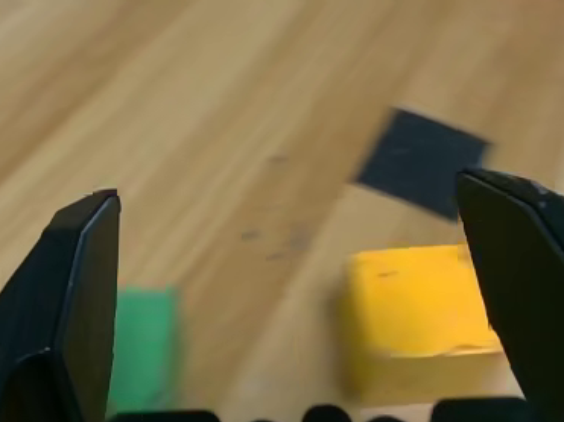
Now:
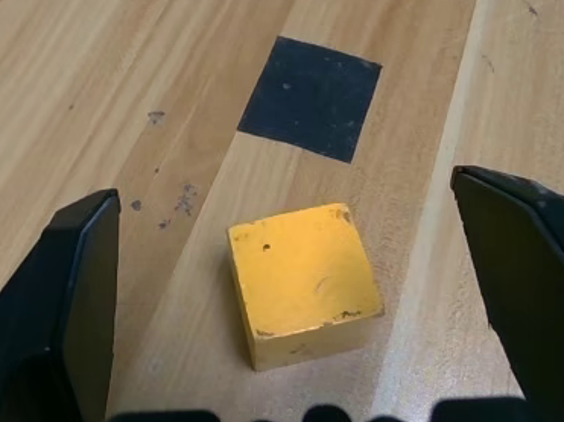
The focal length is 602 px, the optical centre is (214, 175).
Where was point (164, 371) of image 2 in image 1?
[266, 390]
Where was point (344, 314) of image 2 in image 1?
[461, 347]
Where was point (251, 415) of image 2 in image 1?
out of view
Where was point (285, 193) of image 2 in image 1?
[397, 241]
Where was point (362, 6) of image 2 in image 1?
[477, 89]
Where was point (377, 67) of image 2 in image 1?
[490, 143]
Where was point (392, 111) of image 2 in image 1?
hidden
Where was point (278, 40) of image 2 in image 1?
[394, 110]
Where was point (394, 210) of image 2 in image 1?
hidden
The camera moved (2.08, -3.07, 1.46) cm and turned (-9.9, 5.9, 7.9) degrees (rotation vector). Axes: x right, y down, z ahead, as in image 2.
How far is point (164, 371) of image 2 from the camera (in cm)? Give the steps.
In image 1: (266, 390)
Lens distortion: small
With the camera's turn undone = (266, 390) rotated by (9.9, -5.9, -7.9) degrees = (224, 273)
Parallax in y = 273 − 371 = -98 px
Pixels from centre = 273 − 175 = 98 px
Depth = (focal length × move down − pixels from centre × move ahead) / parallax = (602 × (-3.07) − 98 × 1.46) / (-98) = (-1848.14 − 143.08) / (-98) = -1991.22 / (-98) = 20.3 cm
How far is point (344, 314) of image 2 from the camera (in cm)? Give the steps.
In image 1: (461, 347)
Lens distortion: small
With the camera's turn undone = (461, 347) rotated by (9.9, -5.9, -7.9) degrees = (398, 206)
Parallax in y = 206 − 314 = -108 px
Pixels from centre = 206 − 175 = 31 px
Depth = (focal length × move down − pixels from centre × move ahead) / parallax = (602 × (-3.07) − 31 × 1.46) / (-108) = (-1848.14 − 45.26) / (-108) = -1893.4 / (-108) = 17.5 cm
